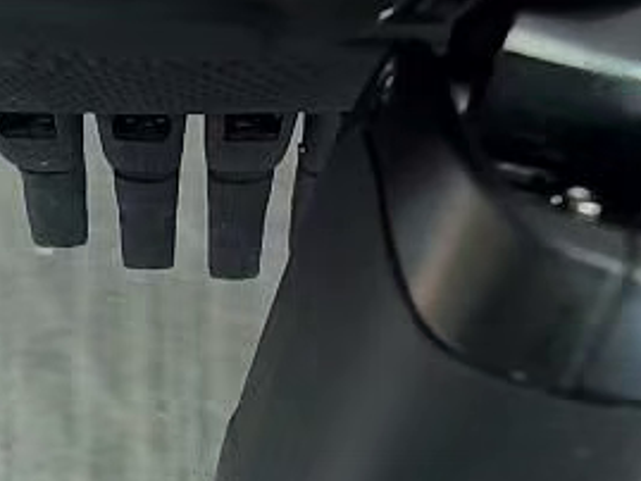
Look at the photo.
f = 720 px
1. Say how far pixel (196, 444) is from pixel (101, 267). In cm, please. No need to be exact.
16
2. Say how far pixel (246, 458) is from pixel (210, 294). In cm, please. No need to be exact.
52
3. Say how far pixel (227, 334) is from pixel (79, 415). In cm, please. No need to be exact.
14
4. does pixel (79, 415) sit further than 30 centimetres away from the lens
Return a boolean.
True
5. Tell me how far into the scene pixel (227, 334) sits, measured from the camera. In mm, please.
588
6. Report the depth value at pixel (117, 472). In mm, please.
562
